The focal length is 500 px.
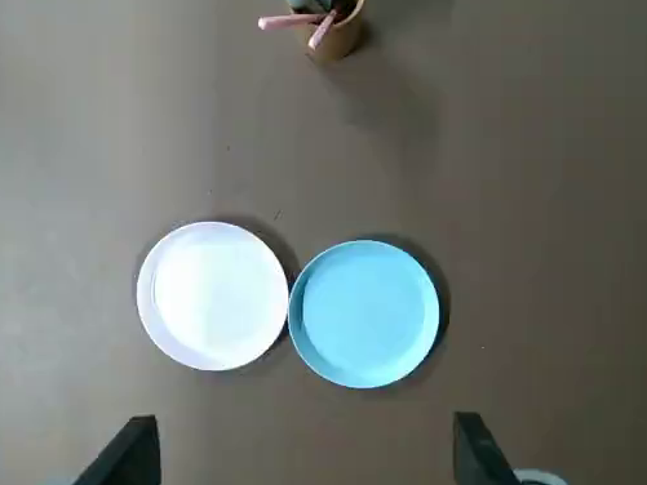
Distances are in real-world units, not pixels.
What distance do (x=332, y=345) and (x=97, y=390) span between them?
0.31 metres

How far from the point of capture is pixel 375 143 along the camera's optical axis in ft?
1.96

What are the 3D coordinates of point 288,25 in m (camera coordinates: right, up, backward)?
(-0.030, 0.185, -0.425)

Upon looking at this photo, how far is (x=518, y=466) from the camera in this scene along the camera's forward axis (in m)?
0.64

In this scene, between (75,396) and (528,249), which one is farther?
(75,396)

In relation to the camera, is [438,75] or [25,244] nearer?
[438,75]

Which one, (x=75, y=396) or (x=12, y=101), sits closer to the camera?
(x=12, y=101)

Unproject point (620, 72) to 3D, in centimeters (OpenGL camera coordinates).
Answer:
(35.1, 20.1, -57.7)

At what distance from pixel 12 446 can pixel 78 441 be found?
8.7 centimetres

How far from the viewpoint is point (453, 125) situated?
0.59 m

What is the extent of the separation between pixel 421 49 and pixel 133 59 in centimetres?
34.1

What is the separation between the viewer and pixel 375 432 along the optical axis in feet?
2.10

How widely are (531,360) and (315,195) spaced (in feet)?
1.12

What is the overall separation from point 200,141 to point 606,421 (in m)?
0.62

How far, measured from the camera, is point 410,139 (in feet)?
1.96

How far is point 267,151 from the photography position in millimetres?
604

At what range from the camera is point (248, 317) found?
62.2 centimetres

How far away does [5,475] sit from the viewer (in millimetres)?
663

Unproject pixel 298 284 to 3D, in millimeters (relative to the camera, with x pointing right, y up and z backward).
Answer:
(-29, -51, -607)

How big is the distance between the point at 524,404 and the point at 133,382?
19.71 inches

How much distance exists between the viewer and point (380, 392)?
63.4cm
